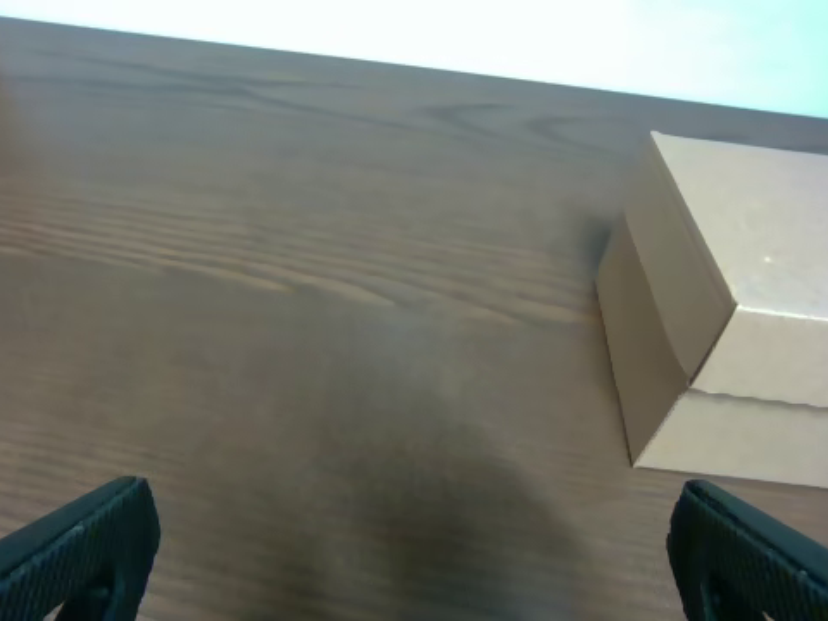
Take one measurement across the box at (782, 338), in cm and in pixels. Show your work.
True span ≈ 15.7 cm
Opposite edges: (767, 477), (804, 154)
Apparent span = √((804 - 767)² + (477 - 154)²) = 325 px
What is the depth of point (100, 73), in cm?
51.4
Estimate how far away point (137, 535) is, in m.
0.090
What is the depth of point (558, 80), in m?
0.570
